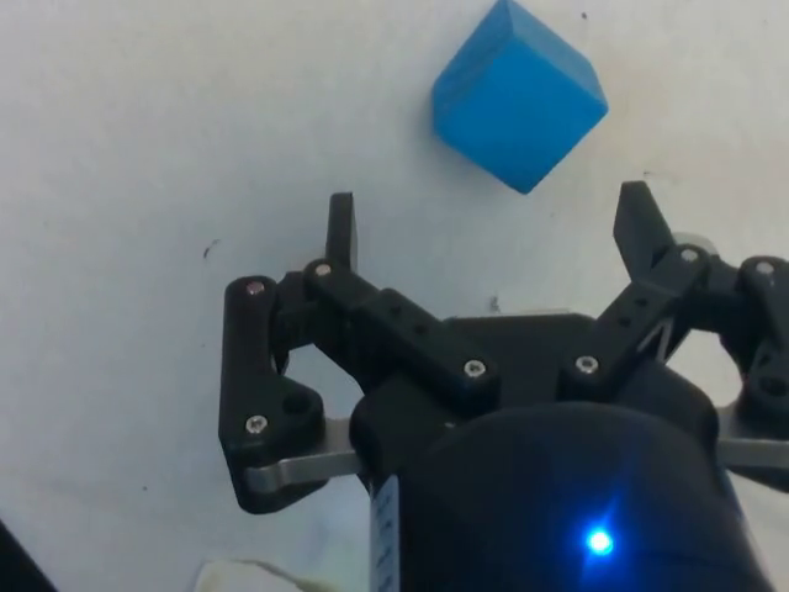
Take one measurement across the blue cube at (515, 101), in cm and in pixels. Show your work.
True size ≈ 6.5 cm
Edge pixels: (471, 159), (564, 40)
Size in the image = √((564 - 471)² + (159 - 40)²) = 151 px
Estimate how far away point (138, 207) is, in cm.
38.2
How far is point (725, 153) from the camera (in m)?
0.356
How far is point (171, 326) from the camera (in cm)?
43.0
